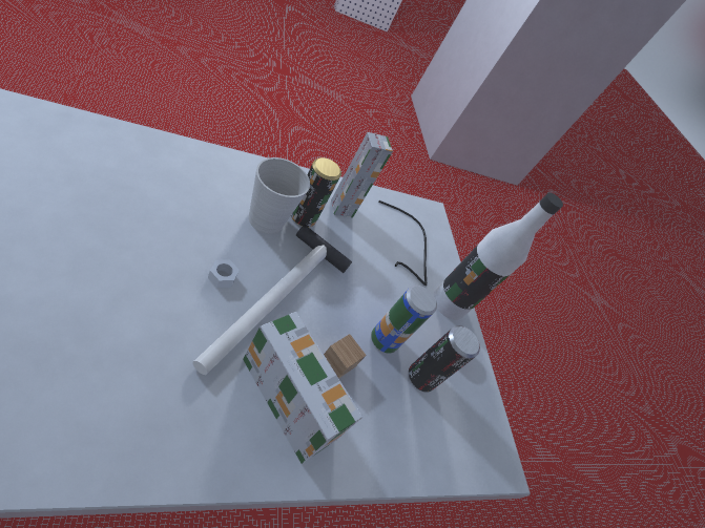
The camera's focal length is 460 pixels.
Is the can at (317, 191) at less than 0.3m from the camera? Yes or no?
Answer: No.
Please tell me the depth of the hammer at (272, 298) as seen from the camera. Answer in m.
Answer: 0.719
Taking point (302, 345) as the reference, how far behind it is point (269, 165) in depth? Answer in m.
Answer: 0.180
